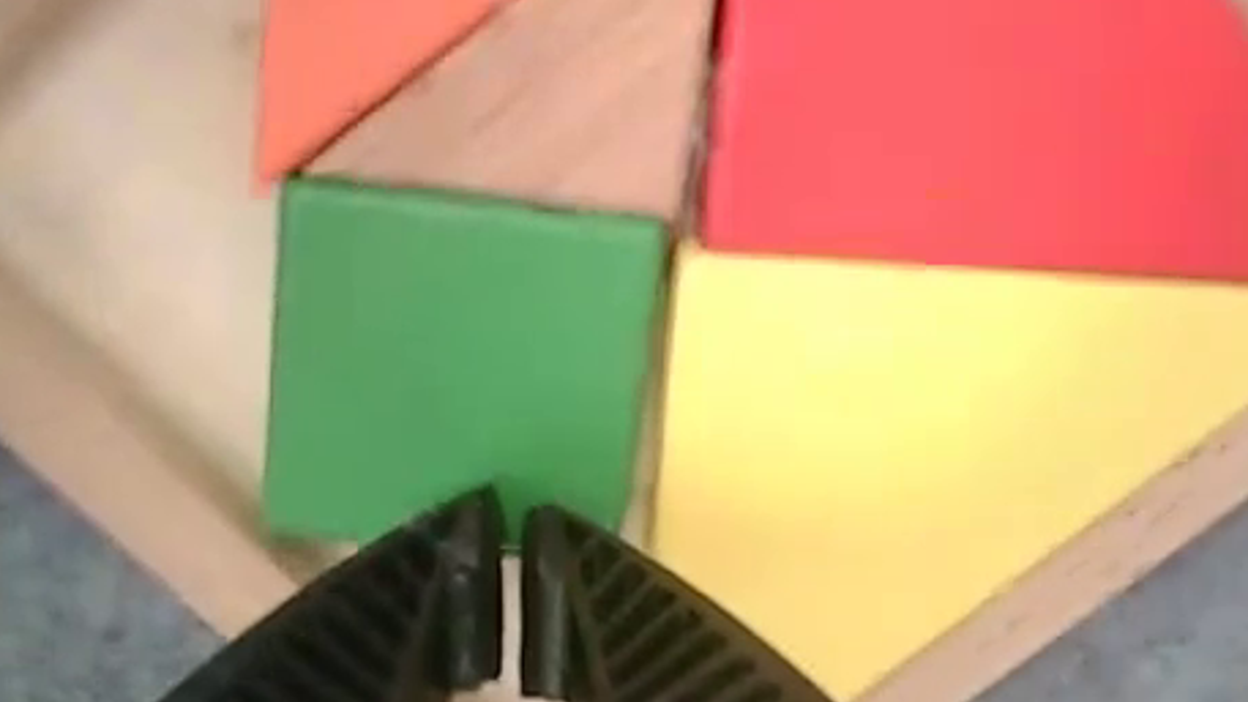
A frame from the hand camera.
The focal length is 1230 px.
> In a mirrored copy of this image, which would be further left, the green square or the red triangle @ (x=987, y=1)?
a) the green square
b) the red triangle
b
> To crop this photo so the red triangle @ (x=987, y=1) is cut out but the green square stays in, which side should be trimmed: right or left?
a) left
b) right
b
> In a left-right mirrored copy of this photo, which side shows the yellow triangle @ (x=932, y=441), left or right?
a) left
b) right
a
